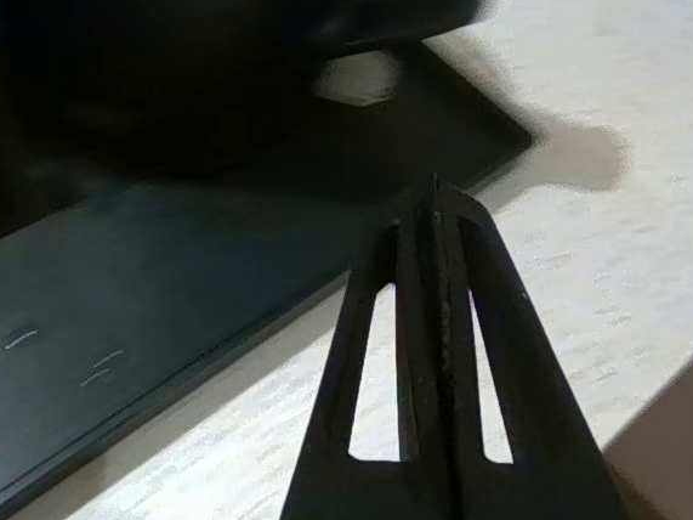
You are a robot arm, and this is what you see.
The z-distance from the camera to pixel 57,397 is 261 millimetres.
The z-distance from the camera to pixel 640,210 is 333 millimetres.
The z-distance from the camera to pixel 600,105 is 365 millimetres.
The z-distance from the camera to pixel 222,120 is 308 millimetres.
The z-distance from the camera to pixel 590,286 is 310 millimetres.
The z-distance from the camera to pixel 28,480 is 241 millimetres.
